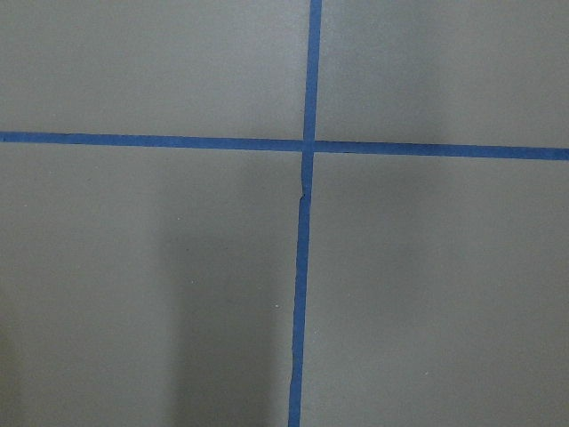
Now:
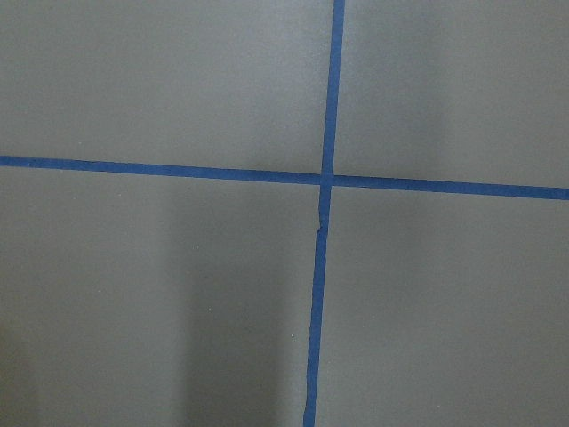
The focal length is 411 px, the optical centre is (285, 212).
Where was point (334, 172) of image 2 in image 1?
[317, 137]
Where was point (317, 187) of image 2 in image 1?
[299, 153]
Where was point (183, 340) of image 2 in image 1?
[166, 314]
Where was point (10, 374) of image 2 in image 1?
out of view
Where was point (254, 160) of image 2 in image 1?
[234, 128]
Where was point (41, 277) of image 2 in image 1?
[19, 254]
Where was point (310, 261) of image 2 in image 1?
[294, 230]
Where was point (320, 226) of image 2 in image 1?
[303, 194]
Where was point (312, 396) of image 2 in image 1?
[298, 367]
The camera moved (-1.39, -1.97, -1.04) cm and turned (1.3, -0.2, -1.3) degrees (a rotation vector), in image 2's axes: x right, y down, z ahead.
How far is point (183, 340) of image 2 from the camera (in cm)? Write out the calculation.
In image 1: (166, 314)
Lens distortion: small
Without the rotation = (166, 314) rotated by (-1.3, 0.2, 1.3) degrees = (164, 321)
Shift in x = 164 - 183 = -19 px
Pixels from centre = 164 - 285 = -121 px
Depth = (focal length * move right - pixels from centre * move ahead) / shift = (411 * (-1.39) - (-121) * (-1.04)) / (-19) = (-571.29 - 125.84) / (-19) = -697.13 / (-19) = 36.7 cm
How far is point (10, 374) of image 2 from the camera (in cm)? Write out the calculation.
In image 1: out of view, so can't triangulate
Depth by eye ~ 38.8 cm
